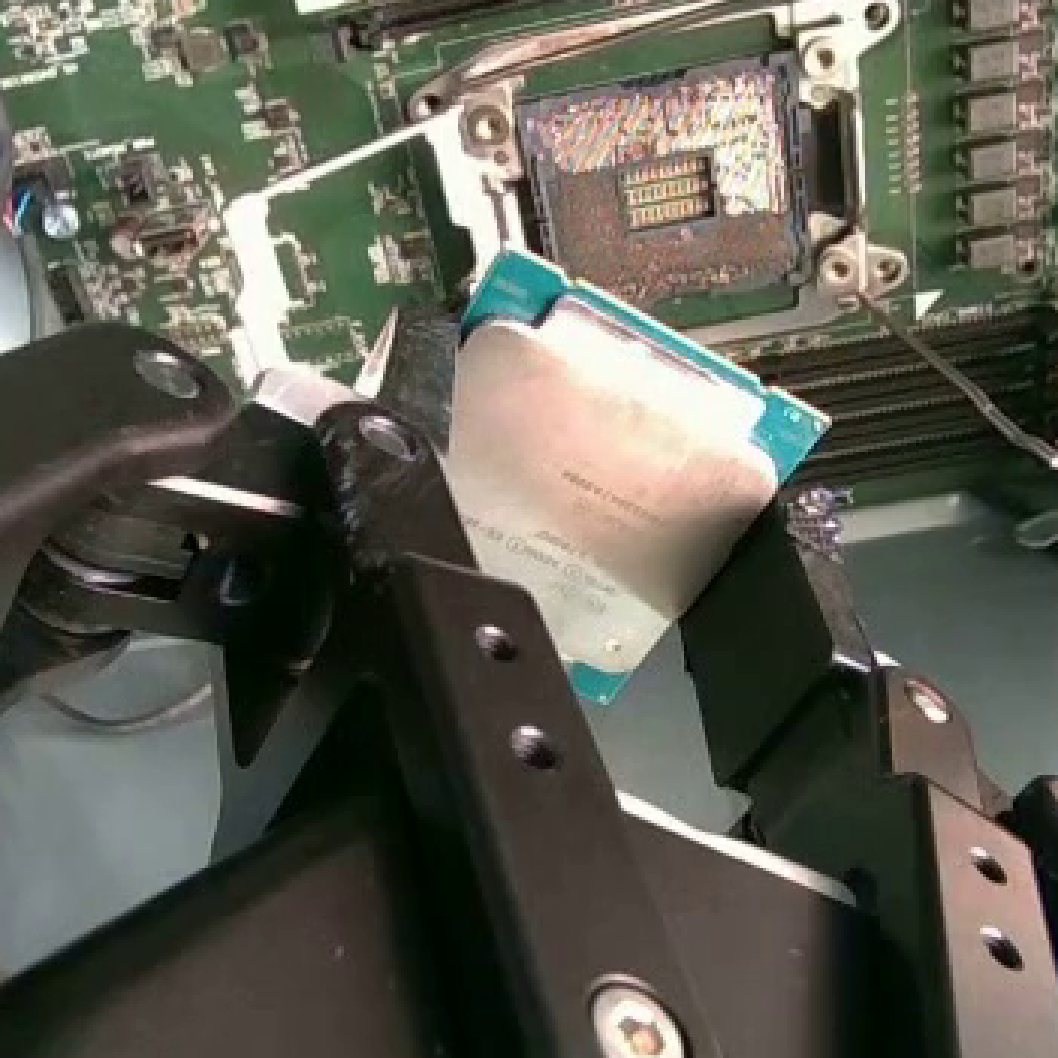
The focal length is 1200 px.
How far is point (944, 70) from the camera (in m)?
0.25
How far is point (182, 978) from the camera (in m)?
0.06
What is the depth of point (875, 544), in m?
0.30
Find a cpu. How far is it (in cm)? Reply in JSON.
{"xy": [625, 456], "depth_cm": 14.1}
